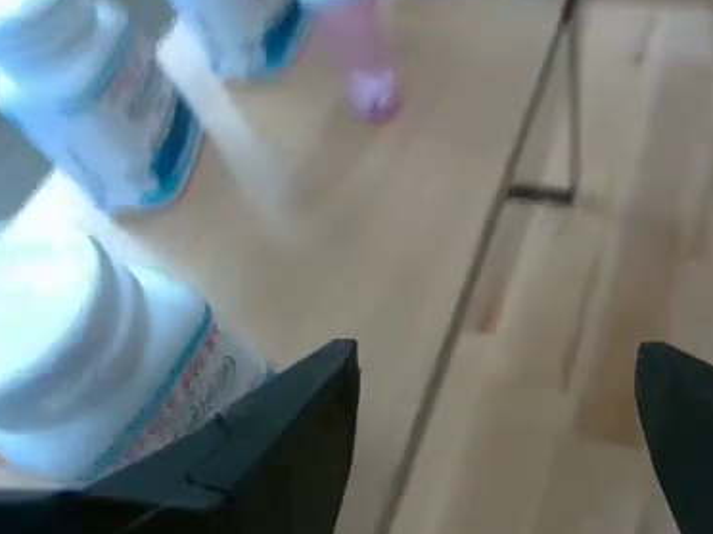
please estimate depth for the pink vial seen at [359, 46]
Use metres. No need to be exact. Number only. 0.23
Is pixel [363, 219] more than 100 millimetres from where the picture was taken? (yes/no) Yes
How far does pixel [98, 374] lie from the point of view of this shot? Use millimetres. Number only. 139
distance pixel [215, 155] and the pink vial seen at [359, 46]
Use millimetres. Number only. 79
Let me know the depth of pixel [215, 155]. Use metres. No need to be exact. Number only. 0.27
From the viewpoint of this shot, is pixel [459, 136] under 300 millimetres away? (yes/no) Yes
